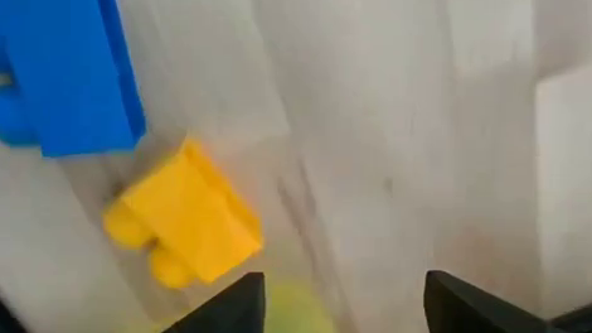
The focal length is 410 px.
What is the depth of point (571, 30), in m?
0.223
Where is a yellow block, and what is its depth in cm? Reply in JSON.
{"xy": [180, 216], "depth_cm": 19.5}
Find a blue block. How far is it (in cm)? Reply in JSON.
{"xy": [54, 71], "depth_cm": 15.9}
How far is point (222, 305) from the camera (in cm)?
8.2
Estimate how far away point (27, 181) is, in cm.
20.6
